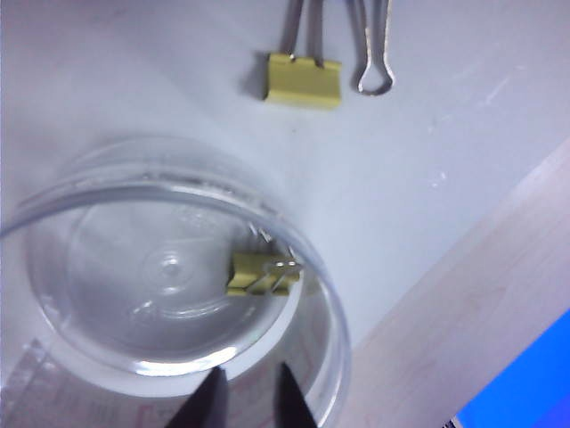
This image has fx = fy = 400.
What's the real length of the yellow clip located at x=260, y=274, longest dimension in m? No need to be exact. Format: JSON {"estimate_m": 0.03}
What depth would a depth sensor at the camera report for the yellow clip located at x=260, y=274 in m? No need to be exact. Format: JSON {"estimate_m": 0.15}
